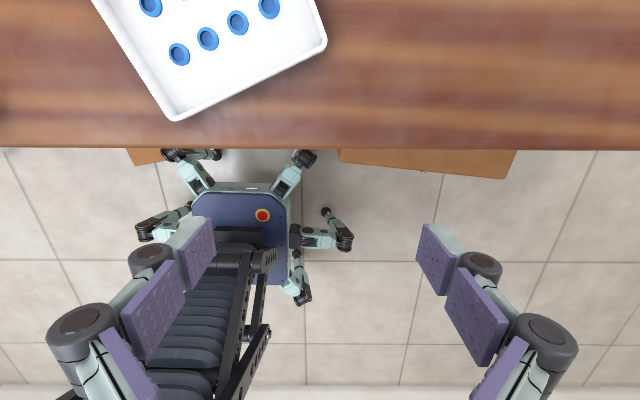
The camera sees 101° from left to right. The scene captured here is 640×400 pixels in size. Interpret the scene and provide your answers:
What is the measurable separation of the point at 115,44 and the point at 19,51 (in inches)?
3.50

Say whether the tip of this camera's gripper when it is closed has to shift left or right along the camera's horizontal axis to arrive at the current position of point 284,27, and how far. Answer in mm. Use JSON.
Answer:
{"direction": "left", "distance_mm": 29}

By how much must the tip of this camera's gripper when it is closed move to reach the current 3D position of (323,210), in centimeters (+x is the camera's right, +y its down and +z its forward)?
(1.7, 2.6, 100.6)

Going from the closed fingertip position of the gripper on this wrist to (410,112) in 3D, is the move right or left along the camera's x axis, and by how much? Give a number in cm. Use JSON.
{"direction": "right", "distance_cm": 9.1}

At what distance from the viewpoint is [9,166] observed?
1.097 meters

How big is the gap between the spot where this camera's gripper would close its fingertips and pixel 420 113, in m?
0.191

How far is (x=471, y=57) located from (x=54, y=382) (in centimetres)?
270.0

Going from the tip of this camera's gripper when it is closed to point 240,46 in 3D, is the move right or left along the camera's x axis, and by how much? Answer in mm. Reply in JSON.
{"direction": "left", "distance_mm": 69}

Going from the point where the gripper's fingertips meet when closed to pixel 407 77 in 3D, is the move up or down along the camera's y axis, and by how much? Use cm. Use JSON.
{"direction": "up", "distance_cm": 13.5}

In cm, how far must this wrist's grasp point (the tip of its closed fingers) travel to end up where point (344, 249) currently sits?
84.1

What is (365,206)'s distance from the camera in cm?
117.5

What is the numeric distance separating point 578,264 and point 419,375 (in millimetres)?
1089

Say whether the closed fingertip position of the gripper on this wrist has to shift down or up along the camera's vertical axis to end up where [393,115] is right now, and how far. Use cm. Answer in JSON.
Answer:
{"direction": "up", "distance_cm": 10.4}

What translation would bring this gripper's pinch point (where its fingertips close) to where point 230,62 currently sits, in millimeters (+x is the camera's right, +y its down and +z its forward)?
(-80, -144, 101)

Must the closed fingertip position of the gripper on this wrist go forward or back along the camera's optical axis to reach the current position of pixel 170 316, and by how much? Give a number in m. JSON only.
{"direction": "back", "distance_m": 0.040}

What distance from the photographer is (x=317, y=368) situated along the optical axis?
5.411ft

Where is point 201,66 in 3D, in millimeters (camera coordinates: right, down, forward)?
(-108, -122, 241)

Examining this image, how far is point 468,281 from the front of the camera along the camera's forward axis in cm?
9.6

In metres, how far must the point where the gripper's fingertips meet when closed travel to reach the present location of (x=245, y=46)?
0.194

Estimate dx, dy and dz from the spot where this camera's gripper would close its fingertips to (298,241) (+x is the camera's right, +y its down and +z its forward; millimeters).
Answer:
(-74, 126, 792)
